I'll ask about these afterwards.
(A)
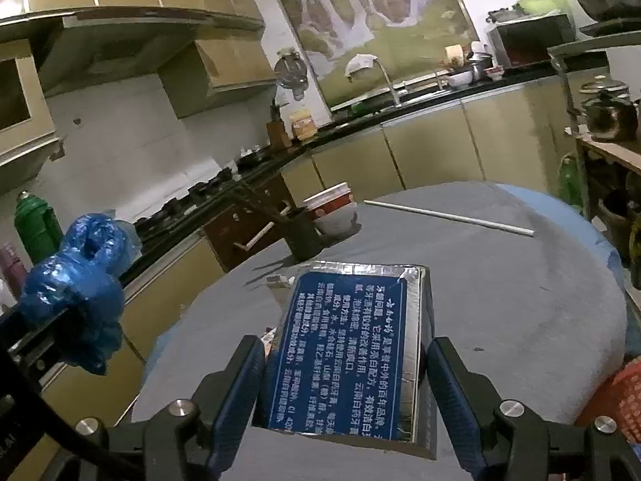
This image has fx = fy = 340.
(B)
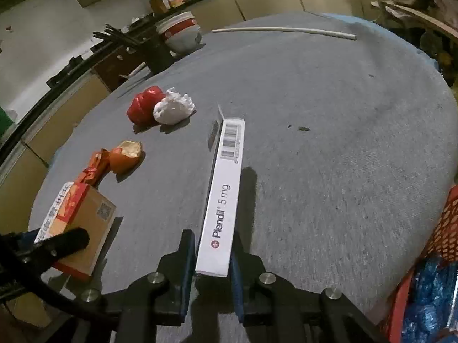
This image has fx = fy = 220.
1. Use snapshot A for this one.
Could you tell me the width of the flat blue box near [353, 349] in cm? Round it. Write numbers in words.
five centimetres
